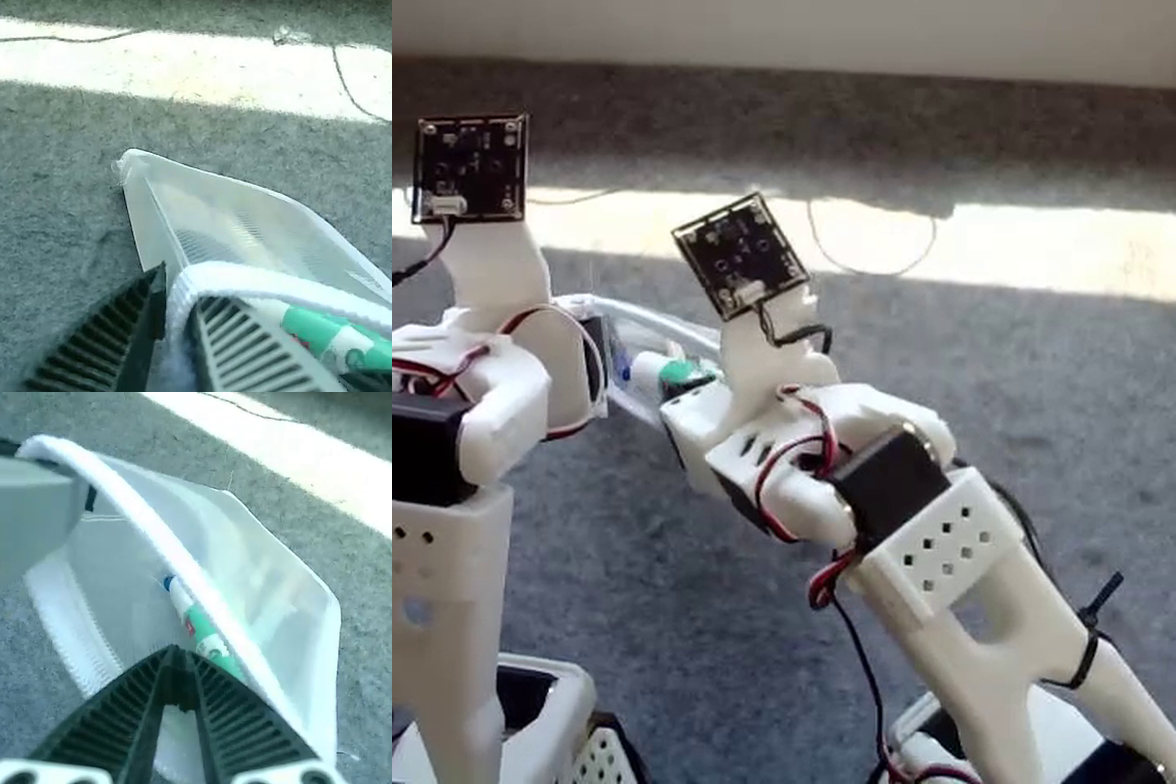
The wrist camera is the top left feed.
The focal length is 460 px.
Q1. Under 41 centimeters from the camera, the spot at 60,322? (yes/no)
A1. Yes.

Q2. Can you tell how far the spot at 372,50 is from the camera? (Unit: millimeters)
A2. About 373 millimeters.

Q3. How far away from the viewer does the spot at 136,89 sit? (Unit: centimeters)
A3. About 34.3 centimeters.

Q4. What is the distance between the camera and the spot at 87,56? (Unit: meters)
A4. About 0.348 meters.

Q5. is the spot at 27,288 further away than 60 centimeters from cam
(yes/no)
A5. No.

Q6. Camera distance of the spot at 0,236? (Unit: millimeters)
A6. About 298 millimeters.

